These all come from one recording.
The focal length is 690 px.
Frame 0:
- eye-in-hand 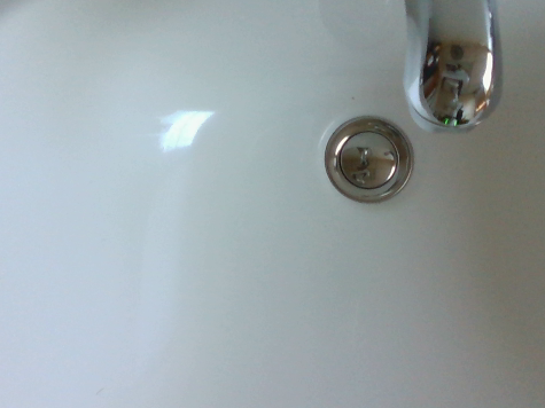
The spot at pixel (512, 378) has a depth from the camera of 35 cm.
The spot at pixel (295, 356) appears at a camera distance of 35 cm.
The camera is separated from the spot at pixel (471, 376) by 35 cm.
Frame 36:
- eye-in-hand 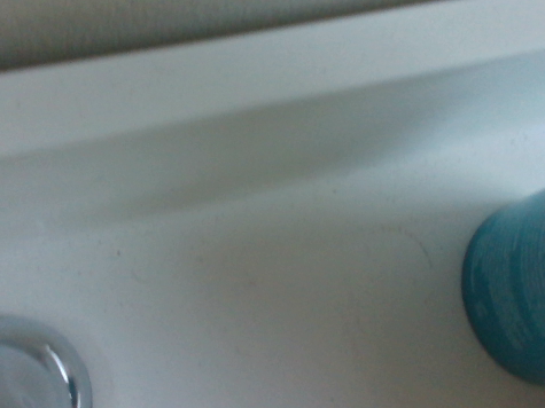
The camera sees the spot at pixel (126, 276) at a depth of 23 cm.
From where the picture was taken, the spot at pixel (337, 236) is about 25 cm away.
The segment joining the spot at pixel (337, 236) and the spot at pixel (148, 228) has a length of 7 cm.
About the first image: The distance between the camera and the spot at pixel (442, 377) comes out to 35 cm.
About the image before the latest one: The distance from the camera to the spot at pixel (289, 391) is 34 cm.
